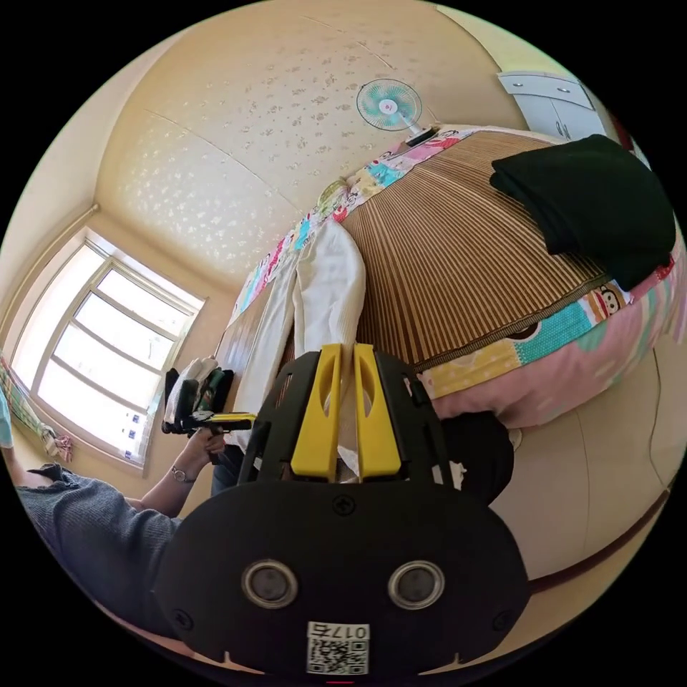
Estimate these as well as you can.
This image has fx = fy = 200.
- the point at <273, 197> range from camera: 1.4 meters
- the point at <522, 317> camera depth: 0.2 meters
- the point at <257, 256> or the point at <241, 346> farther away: the point at <257, 256>
